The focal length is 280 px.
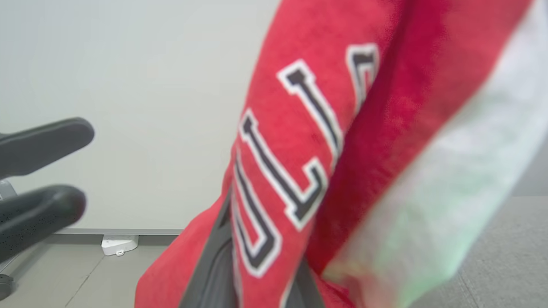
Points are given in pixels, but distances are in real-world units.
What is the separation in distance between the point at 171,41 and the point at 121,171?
320mm

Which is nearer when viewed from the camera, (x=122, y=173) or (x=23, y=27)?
(x=23, y=27)

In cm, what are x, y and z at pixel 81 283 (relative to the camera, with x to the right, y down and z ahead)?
(-48.4, 32.5, 64.4)

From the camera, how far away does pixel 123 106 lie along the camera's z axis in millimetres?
552

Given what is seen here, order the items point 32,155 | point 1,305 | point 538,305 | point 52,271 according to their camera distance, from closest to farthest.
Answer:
point 32,155
point 538,305
point 1,305
point 52,271

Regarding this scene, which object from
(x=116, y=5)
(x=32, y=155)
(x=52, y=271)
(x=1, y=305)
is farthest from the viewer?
(x=52, y=271)

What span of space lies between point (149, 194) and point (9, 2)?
17.81 inches

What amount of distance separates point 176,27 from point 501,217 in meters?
0.540

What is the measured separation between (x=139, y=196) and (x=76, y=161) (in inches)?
6.44

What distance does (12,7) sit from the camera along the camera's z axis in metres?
0.470

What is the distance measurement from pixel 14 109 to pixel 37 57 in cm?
14.6

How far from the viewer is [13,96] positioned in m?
0.546

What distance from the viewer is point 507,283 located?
24.0 cm

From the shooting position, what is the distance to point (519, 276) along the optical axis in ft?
0.790

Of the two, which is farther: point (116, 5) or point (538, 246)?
point (116, 5)

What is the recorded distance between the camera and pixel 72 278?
657 mm

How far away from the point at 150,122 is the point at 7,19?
317mm

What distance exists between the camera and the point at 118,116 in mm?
561

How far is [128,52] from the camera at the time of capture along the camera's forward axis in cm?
50.5

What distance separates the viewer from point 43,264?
697 mm

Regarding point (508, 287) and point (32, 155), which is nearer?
point (32, 155)

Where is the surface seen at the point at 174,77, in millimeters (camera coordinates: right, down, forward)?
(-188, -145, 524)

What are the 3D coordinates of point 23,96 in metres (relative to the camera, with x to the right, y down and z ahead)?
(-0.527, -0.123, 0.547)
